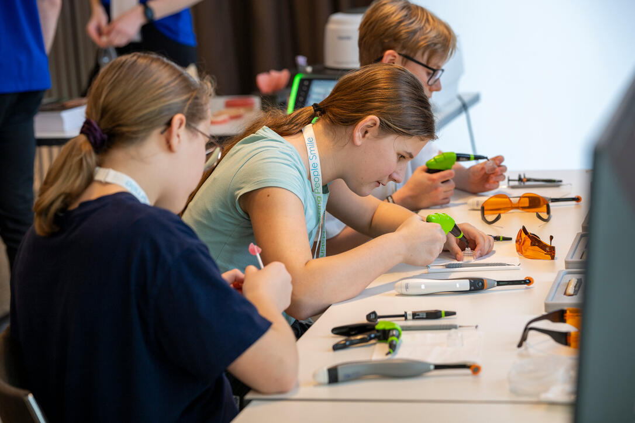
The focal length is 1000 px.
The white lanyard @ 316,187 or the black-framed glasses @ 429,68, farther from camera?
The black-framed glasses
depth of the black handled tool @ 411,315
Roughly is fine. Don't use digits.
One hundred fifty-five centimetres
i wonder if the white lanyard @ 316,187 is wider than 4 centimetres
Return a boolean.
False
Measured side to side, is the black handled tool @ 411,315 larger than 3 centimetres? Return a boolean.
False
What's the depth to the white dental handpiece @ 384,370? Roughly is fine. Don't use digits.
One hundred thirty-nine centimetres
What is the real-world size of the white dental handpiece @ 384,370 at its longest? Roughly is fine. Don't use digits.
Twenty-three centimetres
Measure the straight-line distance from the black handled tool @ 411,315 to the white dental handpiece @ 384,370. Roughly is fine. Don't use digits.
Eighteen centimetres
